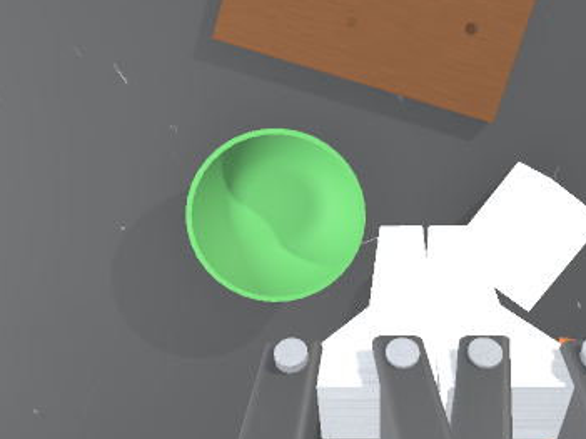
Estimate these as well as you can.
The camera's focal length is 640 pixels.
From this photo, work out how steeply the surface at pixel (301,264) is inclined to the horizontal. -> about 49 degrees
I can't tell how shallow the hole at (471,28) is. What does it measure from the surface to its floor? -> about 6 mm
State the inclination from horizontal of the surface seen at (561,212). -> about 0 degrees
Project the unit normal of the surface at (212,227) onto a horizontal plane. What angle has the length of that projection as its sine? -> about 54 degrees
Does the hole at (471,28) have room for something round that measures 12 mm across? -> no
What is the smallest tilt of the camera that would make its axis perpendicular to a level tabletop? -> about 15 degrees
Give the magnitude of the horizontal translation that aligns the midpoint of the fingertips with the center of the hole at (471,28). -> about 85 mm
